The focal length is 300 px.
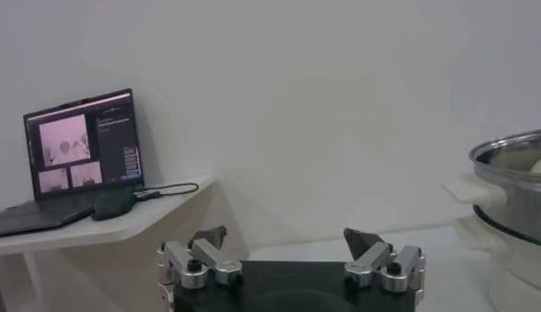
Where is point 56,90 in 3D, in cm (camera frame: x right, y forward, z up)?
(-60.5, 86.0, 18.4)

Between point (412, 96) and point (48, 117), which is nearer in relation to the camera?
point (412, 96)

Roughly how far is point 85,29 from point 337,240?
0.86 meters

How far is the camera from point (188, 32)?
0.75m

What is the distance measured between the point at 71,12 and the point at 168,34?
29.3 centimetres

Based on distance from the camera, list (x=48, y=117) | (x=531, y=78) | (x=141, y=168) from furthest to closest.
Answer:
(x=48, y=117) → (x=141, y=168) → (x=531, y=78)

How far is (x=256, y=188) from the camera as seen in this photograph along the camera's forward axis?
77.0cm

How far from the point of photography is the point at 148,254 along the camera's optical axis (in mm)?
875

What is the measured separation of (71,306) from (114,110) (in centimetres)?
67.8

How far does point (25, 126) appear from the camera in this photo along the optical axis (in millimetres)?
866

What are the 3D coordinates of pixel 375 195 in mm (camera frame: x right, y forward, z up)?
(246, 705, -92)

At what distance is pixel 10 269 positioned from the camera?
1.00m

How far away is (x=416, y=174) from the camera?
0.68 metres

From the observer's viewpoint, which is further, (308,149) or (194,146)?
(194,146)

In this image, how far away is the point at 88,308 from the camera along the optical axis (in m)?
0.96

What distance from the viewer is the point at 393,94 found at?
66.7 cm

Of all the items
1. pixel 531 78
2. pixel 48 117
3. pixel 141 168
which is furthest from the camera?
pixel 48 117

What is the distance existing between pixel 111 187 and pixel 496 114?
92.2cm

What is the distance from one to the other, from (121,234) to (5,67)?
0.78 m

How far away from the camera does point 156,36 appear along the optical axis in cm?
77.2

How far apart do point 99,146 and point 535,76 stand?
1.01m

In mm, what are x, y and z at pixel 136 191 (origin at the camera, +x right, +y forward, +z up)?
(-307, 698, -82)

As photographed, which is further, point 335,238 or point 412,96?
point 335,238
